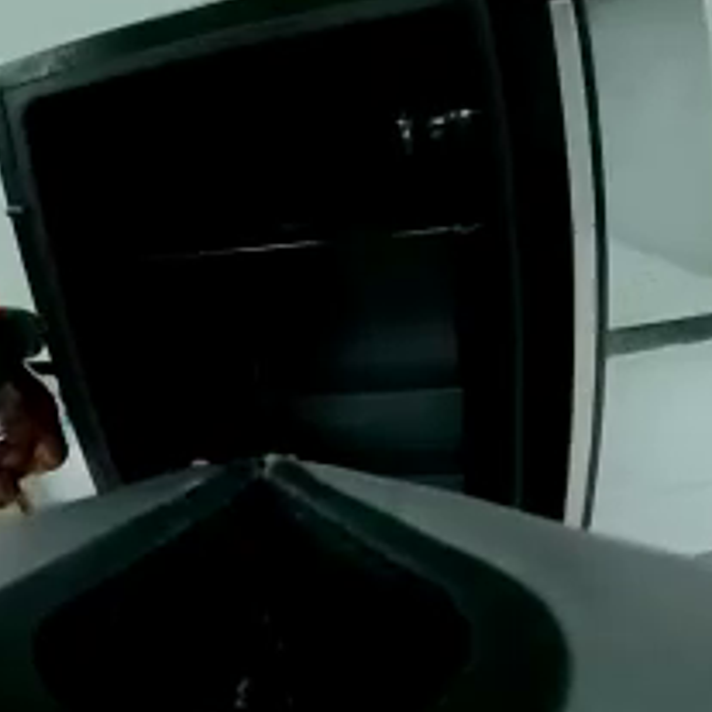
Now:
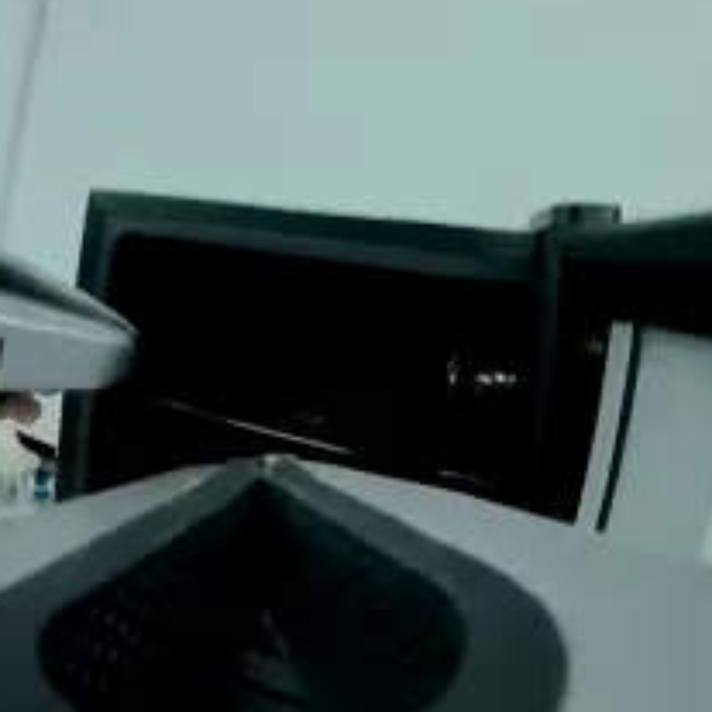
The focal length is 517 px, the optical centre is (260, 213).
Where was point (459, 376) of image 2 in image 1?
[413, 129]
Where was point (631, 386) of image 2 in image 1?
[589, 66]
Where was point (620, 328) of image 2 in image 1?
[559, 5]
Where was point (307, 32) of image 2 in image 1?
out of view
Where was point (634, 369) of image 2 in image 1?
[587, 45]
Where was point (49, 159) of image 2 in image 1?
out of view
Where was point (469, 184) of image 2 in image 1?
out of view
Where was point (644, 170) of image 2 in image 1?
out of view
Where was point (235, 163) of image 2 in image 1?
hidden
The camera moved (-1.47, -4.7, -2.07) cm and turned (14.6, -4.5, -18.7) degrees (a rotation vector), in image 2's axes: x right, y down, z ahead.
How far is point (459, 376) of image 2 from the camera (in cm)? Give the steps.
Match in image 1: (413, 129)
Lens distortion: too large to triangulate
Depth ≈ 35.6 cm
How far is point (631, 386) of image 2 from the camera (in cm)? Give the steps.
Match in image 1: (589, 66)
Lens distortion: too large to triangulate
Depth ≈ 21.1 cm
